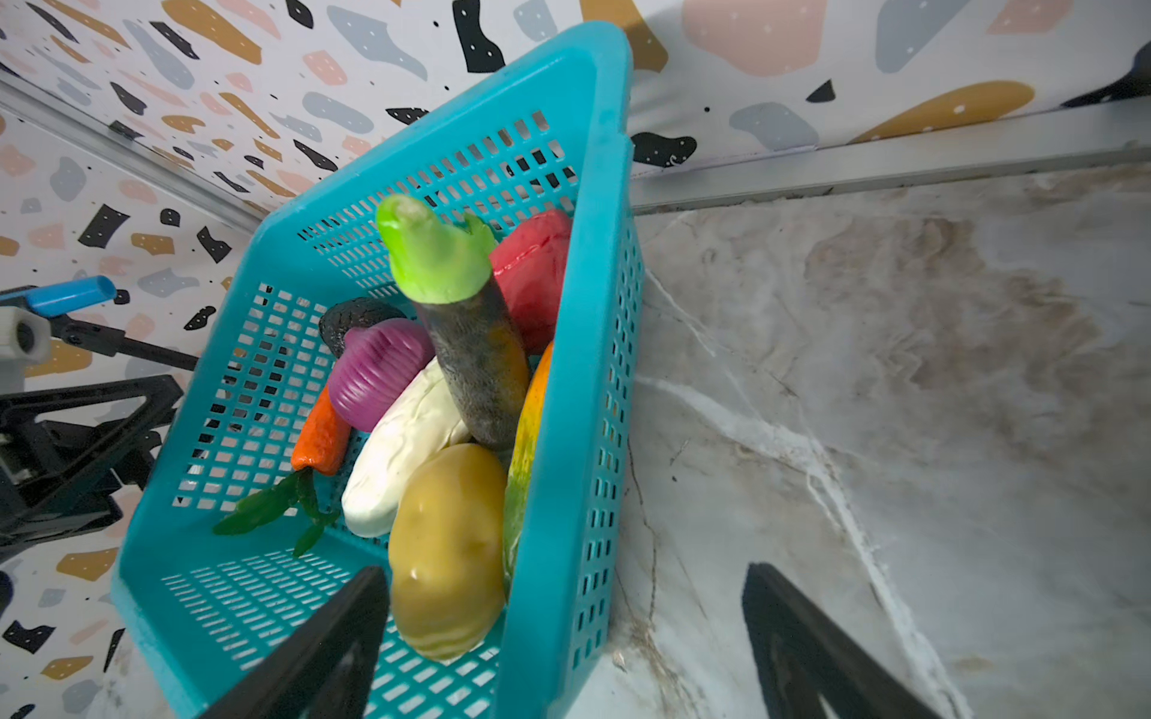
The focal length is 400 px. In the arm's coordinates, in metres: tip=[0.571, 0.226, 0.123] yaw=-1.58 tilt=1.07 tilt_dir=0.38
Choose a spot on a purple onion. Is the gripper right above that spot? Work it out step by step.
Purple onion: at (389, 350)
Where the gripper would land: (563, 586)
Error right in the image ≈ -0.151 m
Error up in the image ≈ 0.119 m
Image right, in the arm's axes = (cos(yaw), sin(yaw)) = (cos(-1.58), sin(-1.58)) = (-0.009, -1.000)
Image up, in the arm's axes = (-sin(yaw), cos(yaw)) = (1.000, -0.009)
Move = error right × image right + error up × image up = -0.151 × (-0.009, -1.000) + 0.119 × (1.000, -0.009) = (0.120, 0.150) m
New position = tip + move = (0.571, 0.226) + (0.120, 0.150) = (0.691, 0.376) m
Length of the move = √(0.120² + 0.150²) = 0.192 m
Lined up (within 0.02 m)? 0.192 ≥ 0.02, so no
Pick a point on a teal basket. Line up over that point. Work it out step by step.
Teal basket: at (525, 148)
Where the gripper would land: (563, 586)
Error right in the image ≈ -0.029 m
Error up in the image ≈ 0.178 m
Image right, in the arm's axes = (cos(yaw), sin(yaw)) = (cos(-1.58), sin(-1.58)) = (-0.009, -1.000)
Image up, in the arm's axes = (-sin(yaw), cos(yaw)) = (1.000, -0.009)
Move = error right × image right + error up × image up = -0.029 × (-0.009, -1.000) + 0.178 × (1.000, -0.009) = (0.178, 0.027) m
New position = tip + move = (0.571, 0.226) + (0.178, 0.027) = (0.749, 0.253) m
Length of the move = √(0.178² + 0.027²) = 0.180 m
Lined up to begin with (within 0.02 m)? 0.180 ≥ 0.02, so no
